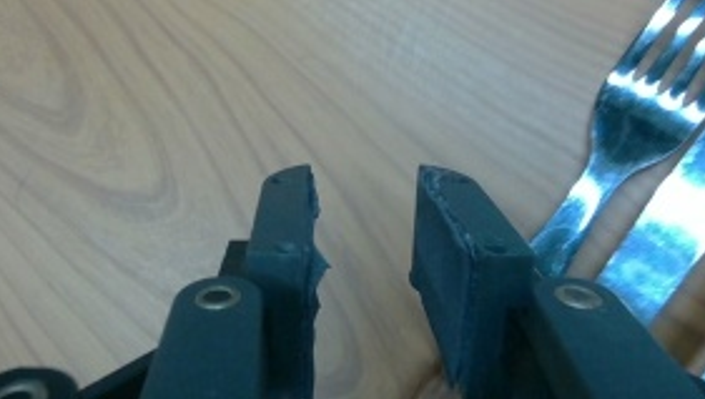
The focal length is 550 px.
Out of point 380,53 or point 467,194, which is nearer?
point 467,194

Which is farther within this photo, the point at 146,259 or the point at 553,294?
the point at 146,259

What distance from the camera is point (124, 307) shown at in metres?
0.152

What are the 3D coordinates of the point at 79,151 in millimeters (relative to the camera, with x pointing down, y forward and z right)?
(-15, 169, -88)

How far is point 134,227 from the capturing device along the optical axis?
15.9 cm

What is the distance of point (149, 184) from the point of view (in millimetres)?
162

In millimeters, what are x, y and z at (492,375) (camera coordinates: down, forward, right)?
(24, 79, 19)

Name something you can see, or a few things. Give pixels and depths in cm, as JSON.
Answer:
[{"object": "knife", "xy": [698, 212], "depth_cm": 13.2}, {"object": "fork", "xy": [651, 104], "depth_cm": 14.2}]

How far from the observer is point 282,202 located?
89 mm

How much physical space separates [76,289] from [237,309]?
113mm

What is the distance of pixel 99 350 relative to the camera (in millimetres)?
150

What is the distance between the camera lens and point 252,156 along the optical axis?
15.8 centimetres

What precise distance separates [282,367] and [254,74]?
0.363 feet

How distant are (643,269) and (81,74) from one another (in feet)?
0.577

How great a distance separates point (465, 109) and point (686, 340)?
0.075 meters

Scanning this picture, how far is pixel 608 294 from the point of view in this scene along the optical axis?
0.074 m

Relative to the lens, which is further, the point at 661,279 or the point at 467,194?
the point at 661,279

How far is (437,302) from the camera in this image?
0.086m
